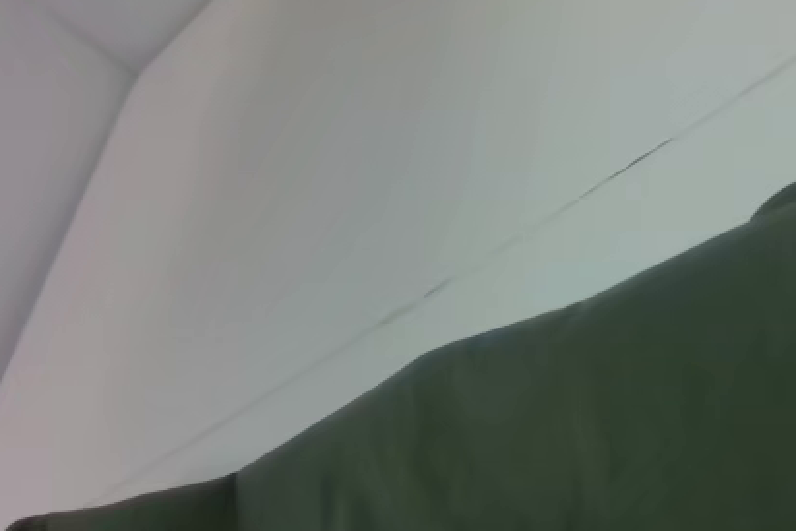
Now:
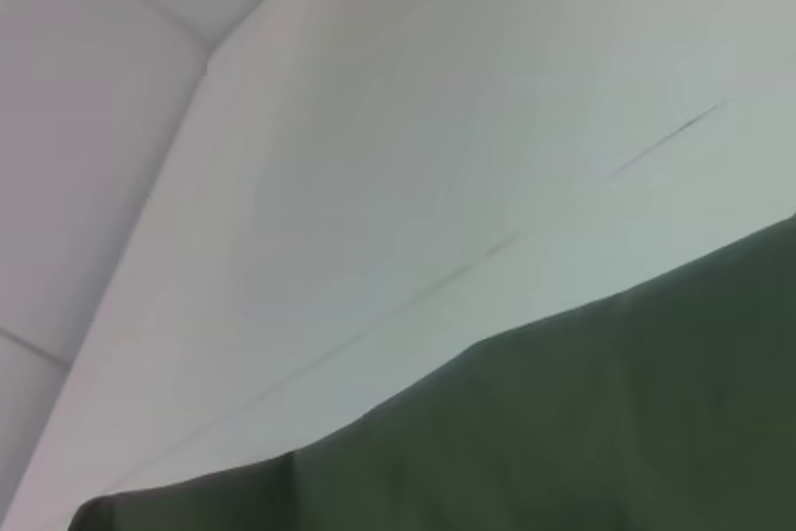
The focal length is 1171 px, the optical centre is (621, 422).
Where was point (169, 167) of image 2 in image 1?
[93, 196]
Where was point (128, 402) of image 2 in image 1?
[54, 442]
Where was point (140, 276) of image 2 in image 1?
[64, 310]
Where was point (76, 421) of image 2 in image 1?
[1, 464]
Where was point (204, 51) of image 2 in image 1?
[126, 76]
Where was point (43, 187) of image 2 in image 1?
out of view
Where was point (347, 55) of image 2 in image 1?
[273, 76]
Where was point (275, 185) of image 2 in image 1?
[202, 212]
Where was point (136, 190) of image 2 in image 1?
[59, 221]
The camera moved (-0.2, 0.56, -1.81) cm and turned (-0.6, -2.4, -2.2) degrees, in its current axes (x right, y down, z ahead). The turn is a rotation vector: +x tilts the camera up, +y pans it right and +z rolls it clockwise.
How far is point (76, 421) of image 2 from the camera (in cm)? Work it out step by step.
In image 1: (1, 464)
Lens distortion: too large to triangulate
Depth ≈ 90.4 cm
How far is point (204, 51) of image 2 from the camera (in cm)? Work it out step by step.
In image 1: (126, 76)
Lens distortion: small
Without the rotation = (126, 76) rotated by (0.6, 2.4, 2.2) degrees = (195, 51)
Shift in x = 195 - 204 = -9 px, too small to triangulate
Depth ≈ 122.0 cm
